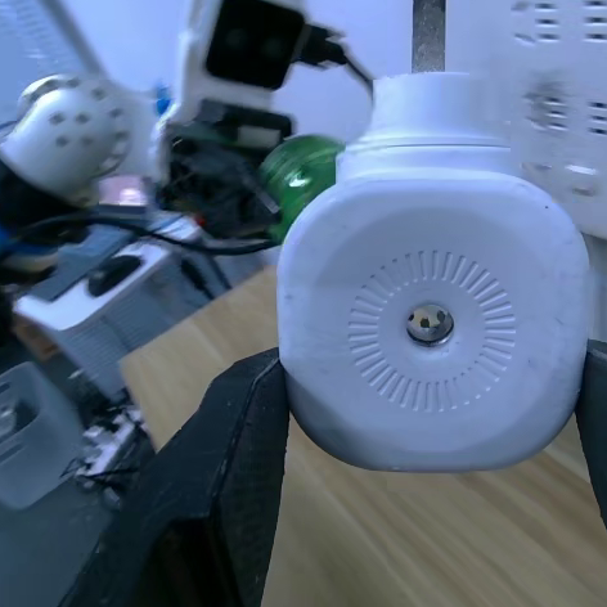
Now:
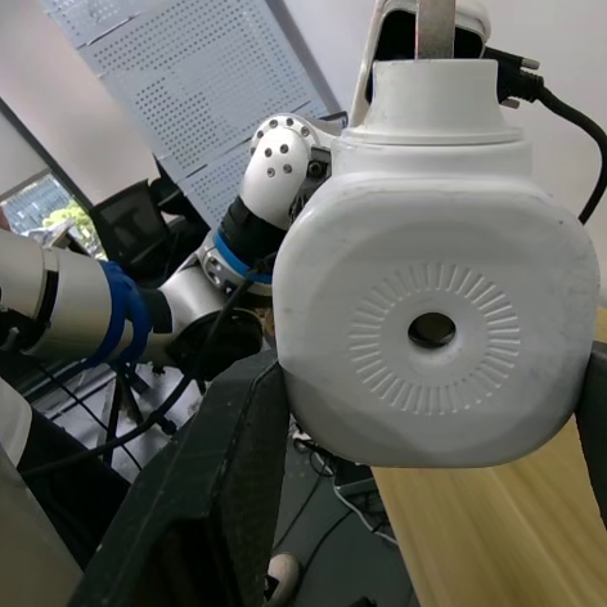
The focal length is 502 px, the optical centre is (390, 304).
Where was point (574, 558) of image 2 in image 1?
[384, 518]
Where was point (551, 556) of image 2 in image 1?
[363, 521]
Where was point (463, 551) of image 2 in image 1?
[278, 536]
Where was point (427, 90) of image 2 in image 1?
moved
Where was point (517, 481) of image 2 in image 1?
[328, 459]
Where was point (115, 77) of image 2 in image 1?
out of view
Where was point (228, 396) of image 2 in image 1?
on the gripper
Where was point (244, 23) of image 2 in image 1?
out of view
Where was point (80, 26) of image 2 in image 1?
out of view
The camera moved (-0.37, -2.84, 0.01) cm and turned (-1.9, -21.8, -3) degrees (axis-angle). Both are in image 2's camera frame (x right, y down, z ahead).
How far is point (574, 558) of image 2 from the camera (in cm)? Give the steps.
Match in image 1: (384, 518)
Lens distortion: small
Corrected for the turn = (384, 518) rotated by (1.9, 21.8, 3) degrees = (571, 516)
Shift in y = 516 - 558 = -42 px
Pixels from centre = 516 - 304 = 212 px
Depth = (focal length × move down - pixels from centre × move ahead) / shift = (502 × (-2.84) - 212 × 0.01) / (-42) = (-1425.68 - 2.12) / (-42) = -1427.8 / (-42) = 34.0 cm
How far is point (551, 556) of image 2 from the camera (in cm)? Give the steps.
Match in image 1: (363, 521)
Lens distortion: small
Corrected for the turn = (363, 521) rotated by (1.9, 21.8, 3) degrees = (547, 515)
Shift in y = 515 - 556 = -41 px
Pixels from centre = 515 - 304 = 211 px
Depth = (focal length × move down - pixels from centre × move ahead) / shift = (502 × (-2.84) - 211 × 0.01) / (-41) = (-1425.68 - 2.11) / (-41) = -1427.79 / (-41) = 34.8 cm
